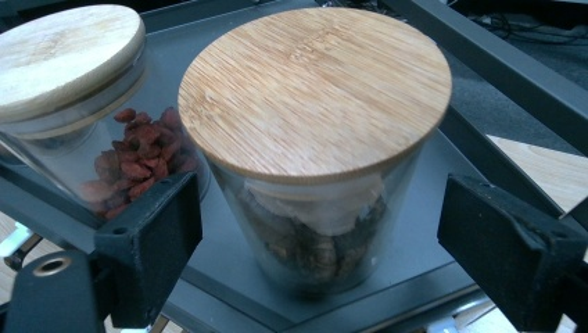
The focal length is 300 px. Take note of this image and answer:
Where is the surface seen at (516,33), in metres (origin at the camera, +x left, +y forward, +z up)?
(-1.136, 1.523, 0.673)

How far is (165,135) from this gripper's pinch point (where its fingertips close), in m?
0.071

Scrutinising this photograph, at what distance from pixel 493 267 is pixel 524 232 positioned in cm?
1.3

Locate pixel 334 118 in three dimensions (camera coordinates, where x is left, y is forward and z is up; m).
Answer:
(-0.009, 0.068, 0.011)

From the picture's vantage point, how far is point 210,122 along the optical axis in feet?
0.231

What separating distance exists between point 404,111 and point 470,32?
0.107 meters

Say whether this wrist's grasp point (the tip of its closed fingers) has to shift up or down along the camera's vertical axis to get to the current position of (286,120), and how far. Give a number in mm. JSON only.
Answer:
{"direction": "up", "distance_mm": 17}

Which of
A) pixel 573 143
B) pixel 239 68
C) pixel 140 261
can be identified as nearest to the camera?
pixel 140 261

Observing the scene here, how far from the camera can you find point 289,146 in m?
0.064

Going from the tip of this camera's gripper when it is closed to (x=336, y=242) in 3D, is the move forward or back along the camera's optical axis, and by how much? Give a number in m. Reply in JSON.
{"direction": "back", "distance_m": 0.024}

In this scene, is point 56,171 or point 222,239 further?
point 222,239

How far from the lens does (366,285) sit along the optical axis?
127mm

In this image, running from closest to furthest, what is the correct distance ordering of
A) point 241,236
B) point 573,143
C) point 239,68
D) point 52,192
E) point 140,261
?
point 140,261 < point 239,68 < point 573,143 < point 241,236 < point 52,192

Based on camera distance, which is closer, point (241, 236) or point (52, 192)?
point (241, 236)

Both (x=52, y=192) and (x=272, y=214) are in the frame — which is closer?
(x=272, y=214)

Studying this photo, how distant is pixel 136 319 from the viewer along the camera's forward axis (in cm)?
6.5

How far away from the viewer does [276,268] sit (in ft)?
0.367

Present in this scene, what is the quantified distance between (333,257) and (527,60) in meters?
0.116

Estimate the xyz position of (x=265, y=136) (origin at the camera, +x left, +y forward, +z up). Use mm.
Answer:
(6, 66, 6)

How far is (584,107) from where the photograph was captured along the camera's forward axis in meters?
0.105

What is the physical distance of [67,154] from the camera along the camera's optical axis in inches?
4.29

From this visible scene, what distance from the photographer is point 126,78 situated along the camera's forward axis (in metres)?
0.103

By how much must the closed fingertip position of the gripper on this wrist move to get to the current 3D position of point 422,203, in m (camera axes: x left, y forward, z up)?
(-0.055, 0.036, -0.012)

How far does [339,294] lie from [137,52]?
0.120m

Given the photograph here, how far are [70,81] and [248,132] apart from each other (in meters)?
0.062

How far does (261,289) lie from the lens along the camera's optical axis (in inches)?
5.15

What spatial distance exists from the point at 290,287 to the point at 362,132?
0.278 feet
